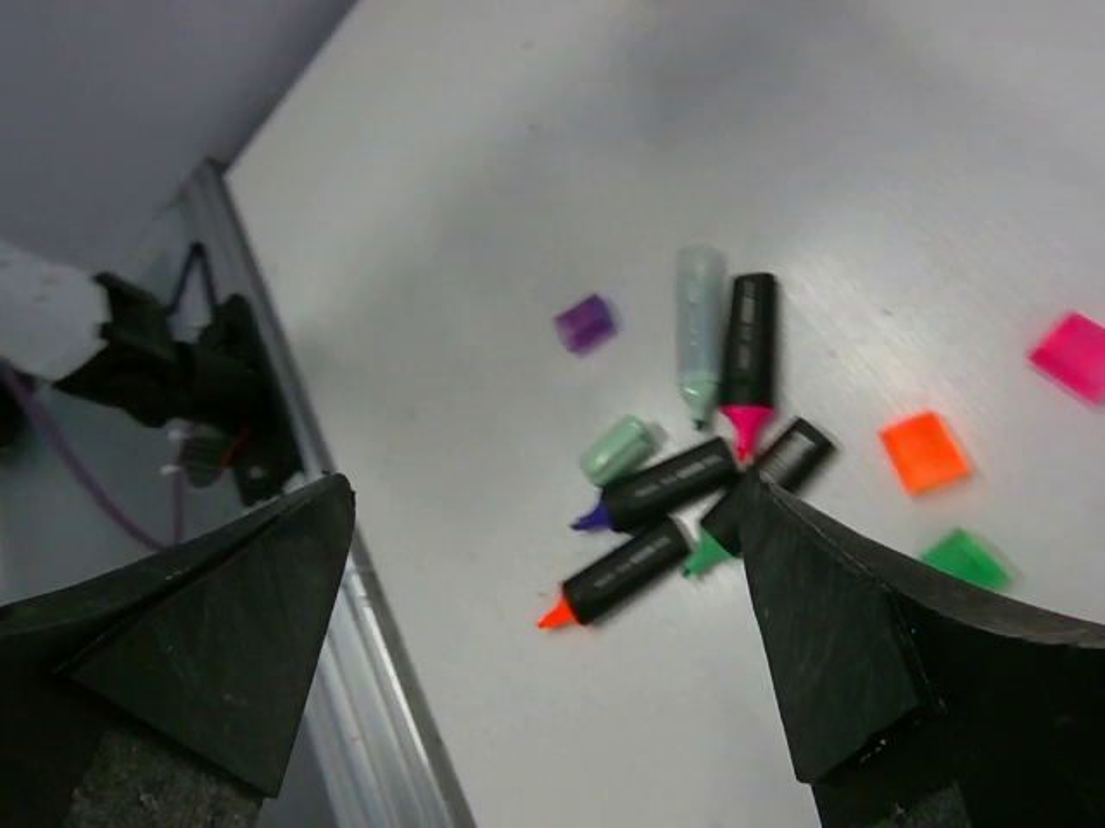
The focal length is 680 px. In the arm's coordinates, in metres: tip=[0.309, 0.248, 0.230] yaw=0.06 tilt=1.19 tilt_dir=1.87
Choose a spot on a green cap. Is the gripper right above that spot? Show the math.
Green cap: pixel (960, 556)
Where the gripper would land: (789, 544)
Gap right in the picture ≈ 0.074 m
Gap up in the picture ≈ -0.007 m
Picture right, in the arm's axes = (cos(yaw), sin(yaw)) = (cos(0.06), sin(0.06)) = (0.998, 0.060)
Picture up, in the arm's axes = (-sin(yaw), cos(yaw)) = (-0.060, 0.998)
Move = gap right * picture right + gap up * picture up = 0.074 * (0.998, 0.060) + (-0.007) * (-0.060, 0.998) = (0.074, -0.003) m
Target = tip + move = (0.309, 0.248) + (0.074, -0.003) = (0.383, 0.245) m
Distance to move = sqrt(0.074^2 + (-0.003)^2) = 0.074 m
Lined up (within 0.02 m)? 0.074 >= 0.02, so no
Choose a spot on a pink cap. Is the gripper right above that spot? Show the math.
Pink cap: pixel (1067, 354)
Where the gripper would land: (789, 544)
Gap right in the picture ≈ 0.122 m
Gap up in the picture ≈ 0.073 m
Picture right, in the arm's axes = (cos(yaw), sin(yaw)) = (cos(0.06), sin(0.06)) = (0.998, 0.060)
Picture up, in the arm's axes = (-sin(yaw), cos(yaw)) = (-0.060, 0.998)
Move = gap right * picture right + gap up * picture up = 0.122 * (0.998, 0.060) + 0.073 * (-0.060, 0.998) = (0.117, 0.080) m
Target = tip + move = (0.309, 0.248) + (0.117, 0.080) = (0.426, 0.328) m
Distance to move = sqrt(0.117^2 + 0.080^2) = 0.142 m
Lined up (within 0.02 m)? 0.142 >= 0.02, so no
